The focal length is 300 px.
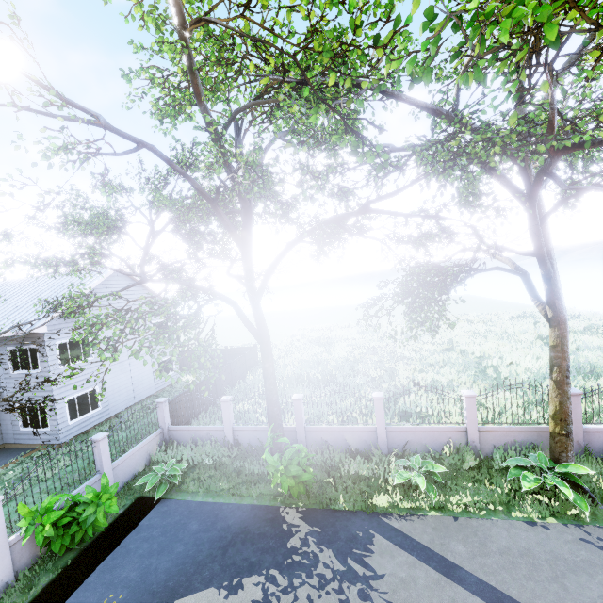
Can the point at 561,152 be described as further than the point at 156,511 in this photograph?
No

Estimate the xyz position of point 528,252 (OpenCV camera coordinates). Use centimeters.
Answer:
(730, -159, 972)

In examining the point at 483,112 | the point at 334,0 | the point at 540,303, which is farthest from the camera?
the point at 540,303

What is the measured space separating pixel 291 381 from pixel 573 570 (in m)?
15.4

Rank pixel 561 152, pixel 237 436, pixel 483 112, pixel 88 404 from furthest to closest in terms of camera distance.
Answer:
pixel 88 404, pixel 237 436, pixel 483 112, pixel 561 152

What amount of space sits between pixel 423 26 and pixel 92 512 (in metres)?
12.2

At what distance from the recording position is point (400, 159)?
28.2 feet

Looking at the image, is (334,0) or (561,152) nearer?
(334,0)

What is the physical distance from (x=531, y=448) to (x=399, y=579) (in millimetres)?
7002

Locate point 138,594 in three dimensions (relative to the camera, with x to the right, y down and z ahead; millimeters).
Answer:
(-4060, 7289, 7488)

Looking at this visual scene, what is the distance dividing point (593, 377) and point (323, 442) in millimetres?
15870

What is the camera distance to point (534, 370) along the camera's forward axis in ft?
56.5

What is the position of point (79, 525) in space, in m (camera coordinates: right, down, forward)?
(-6.47, 6.52, 8.79)

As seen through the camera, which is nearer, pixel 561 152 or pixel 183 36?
pixel 561 152

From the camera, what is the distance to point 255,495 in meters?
10.6

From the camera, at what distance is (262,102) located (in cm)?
866

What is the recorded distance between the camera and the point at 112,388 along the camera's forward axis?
18.5 m

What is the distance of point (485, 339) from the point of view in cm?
2719

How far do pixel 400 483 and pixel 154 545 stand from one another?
26.0ft

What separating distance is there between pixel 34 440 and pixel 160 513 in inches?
413

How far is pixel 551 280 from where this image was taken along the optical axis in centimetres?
949

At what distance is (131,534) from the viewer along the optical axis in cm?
945

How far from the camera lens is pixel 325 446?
1244cm
